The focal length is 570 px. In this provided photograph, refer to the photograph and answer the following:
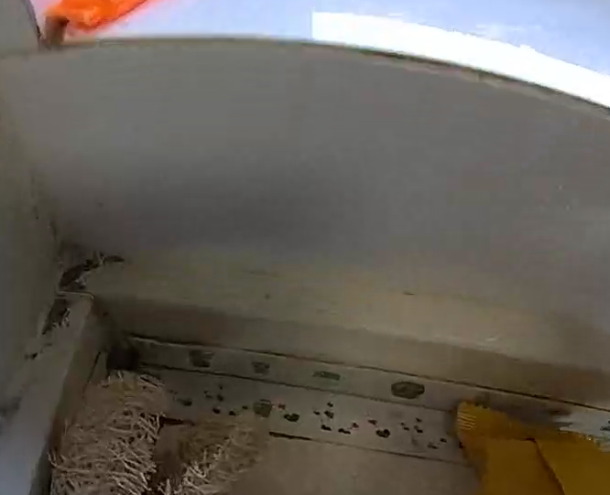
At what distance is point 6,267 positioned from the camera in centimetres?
11.7

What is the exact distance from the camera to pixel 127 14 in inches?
4.34

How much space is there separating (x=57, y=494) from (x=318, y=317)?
0.084m

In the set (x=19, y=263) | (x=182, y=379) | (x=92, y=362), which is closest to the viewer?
(x=19, y=263)

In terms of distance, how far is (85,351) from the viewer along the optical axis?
0.476 feet

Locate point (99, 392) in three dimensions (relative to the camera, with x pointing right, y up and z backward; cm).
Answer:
(-5.4, -3.8, -13.9)

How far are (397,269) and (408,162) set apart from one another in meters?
0.038

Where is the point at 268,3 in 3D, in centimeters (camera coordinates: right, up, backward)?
(-0.4, 5.4, -11.7)

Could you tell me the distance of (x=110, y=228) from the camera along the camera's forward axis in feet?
0.480

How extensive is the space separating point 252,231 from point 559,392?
10.8 cm

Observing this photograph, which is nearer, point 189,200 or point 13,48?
point 13,48

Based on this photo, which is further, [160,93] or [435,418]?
[435,418]

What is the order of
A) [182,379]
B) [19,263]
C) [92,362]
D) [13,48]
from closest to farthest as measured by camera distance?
[13,48] < [19,263] < [92,362] < [182,379]

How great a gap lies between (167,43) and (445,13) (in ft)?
0.212

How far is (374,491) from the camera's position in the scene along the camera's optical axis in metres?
0.163

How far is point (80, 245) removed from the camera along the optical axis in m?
0.152

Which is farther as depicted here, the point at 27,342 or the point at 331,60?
the point at 27,342

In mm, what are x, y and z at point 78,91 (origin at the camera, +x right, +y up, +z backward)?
(-45, 36, -112)

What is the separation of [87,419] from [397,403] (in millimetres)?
101

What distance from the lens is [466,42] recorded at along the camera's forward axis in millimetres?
116

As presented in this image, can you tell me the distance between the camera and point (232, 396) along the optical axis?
0.176 metres

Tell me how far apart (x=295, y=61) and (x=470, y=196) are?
0.051 metres

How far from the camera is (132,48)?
0.344 ft
